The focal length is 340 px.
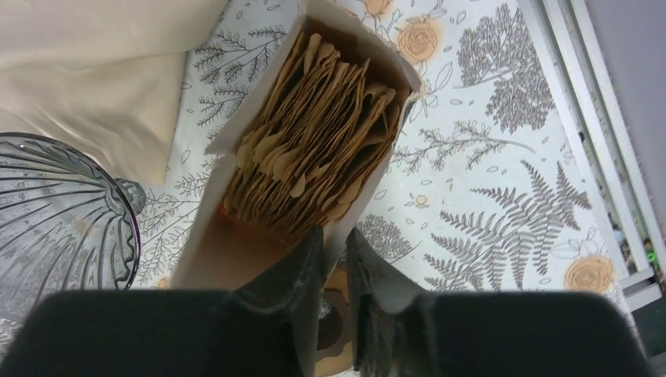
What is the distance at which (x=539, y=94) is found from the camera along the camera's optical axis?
24.5 cm

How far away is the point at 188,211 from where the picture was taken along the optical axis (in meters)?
0.263

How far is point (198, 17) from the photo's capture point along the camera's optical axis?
0.669ft

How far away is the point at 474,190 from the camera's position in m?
0.262

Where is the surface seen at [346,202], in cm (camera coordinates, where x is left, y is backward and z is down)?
(-0.5, -16.0, 0.5)

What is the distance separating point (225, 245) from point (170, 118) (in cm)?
12.5

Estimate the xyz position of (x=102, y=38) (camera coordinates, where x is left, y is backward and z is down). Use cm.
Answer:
(13.1, -18.8, -8.6)

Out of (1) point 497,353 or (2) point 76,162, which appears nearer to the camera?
(1) point 497,353

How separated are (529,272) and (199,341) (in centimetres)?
30.7

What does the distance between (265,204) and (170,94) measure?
0.124m

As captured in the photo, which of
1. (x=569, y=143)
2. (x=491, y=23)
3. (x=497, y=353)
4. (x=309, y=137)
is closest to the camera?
(x=497, y=353)

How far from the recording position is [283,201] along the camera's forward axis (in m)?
0.158

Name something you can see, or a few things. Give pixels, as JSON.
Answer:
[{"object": "filter box", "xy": [228, 254]}]

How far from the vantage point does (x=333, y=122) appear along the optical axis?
150 mm

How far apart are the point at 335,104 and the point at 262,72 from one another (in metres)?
0.114

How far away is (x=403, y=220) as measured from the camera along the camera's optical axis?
26.7cm

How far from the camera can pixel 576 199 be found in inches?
10.43

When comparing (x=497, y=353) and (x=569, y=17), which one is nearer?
(x=497, y=353)
